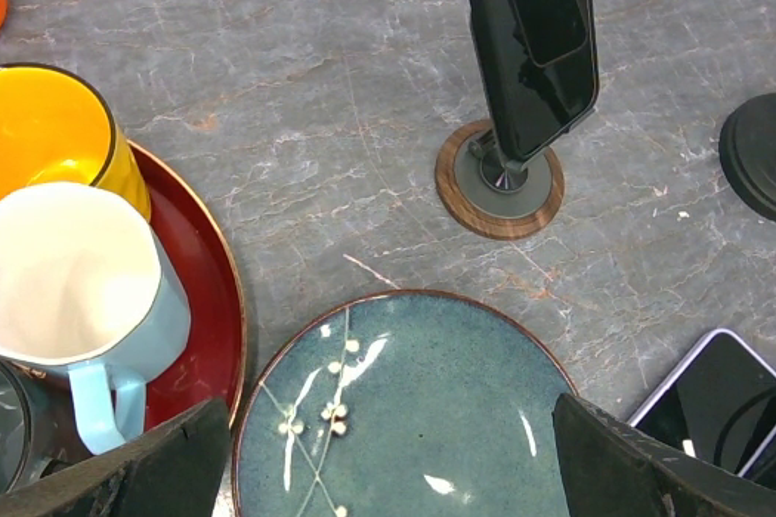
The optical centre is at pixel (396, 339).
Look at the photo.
Camera-frame coordinates of the pale blue mug (x right, y forward, z up), in inches?
-5.4, 9.5, 0.8
